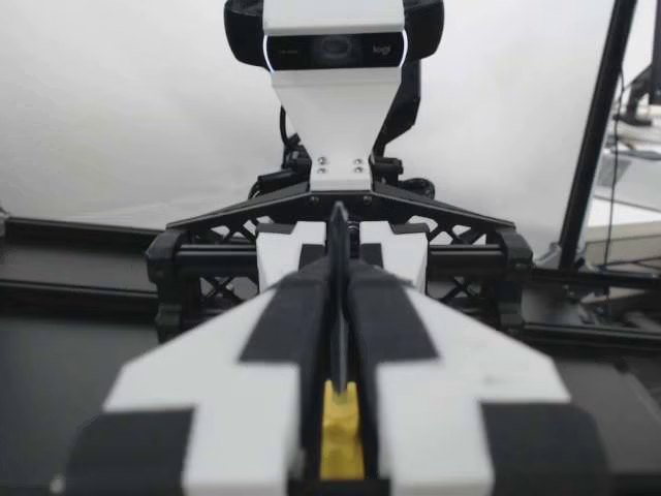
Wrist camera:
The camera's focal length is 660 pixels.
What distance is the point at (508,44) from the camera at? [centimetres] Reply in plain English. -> The point at (508,44) is at a depth of 75.2cm.
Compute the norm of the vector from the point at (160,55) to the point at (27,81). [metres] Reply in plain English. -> distance from the point at (160,55) to the point at (27,81) is roughly 0.159m
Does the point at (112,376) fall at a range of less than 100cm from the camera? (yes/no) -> Yes.
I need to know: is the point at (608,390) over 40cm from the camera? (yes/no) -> Yes.
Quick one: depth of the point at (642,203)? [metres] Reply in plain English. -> In camera coordinates, the point at (642,203) has a depth of 1.108m.
